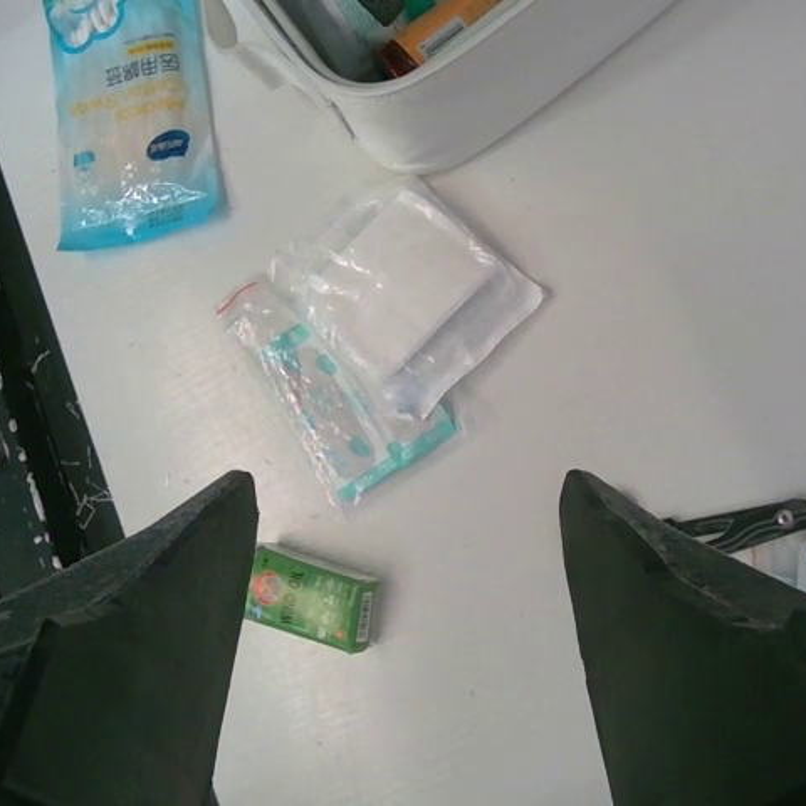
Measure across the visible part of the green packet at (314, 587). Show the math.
Actual span ~ 3.5 cm
Opposite edges: (299, 634), (324, 561)
Span in the image = sqrt((324 - 299)**2 + (634 - 561)**2) = 77 px
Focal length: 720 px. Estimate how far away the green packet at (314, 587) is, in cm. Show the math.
Depth = focal length * actual span / span in the image = 720 * 3.5 / 77 = 32.7 cm
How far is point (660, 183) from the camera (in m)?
0.334
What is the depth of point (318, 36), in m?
0.328
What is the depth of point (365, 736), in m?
0.336
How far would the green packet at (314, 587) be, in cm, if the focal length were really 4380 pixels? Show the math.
Depth = focal length * actual span / span in the image = 4380 * 3.5 / 77 = 199.1 cm
